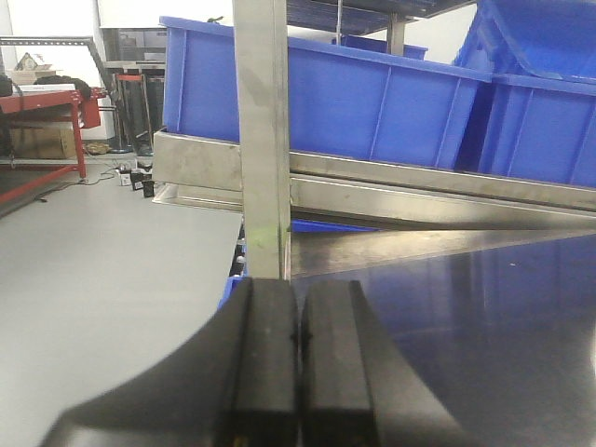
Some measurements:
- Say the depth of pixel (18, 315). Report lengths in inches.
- 69.2 in
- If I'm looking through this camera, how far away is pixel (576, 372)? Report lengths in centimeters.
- 34.2 cm
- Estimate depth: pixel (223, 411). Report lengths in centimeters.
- 6.5 cm
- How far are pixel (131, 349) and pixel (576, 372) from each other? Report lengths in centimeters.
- 145.4 cm
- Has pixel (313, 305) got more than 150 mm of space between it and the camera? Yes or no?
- no
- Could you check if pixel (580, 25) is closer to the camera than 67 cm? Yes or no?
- no
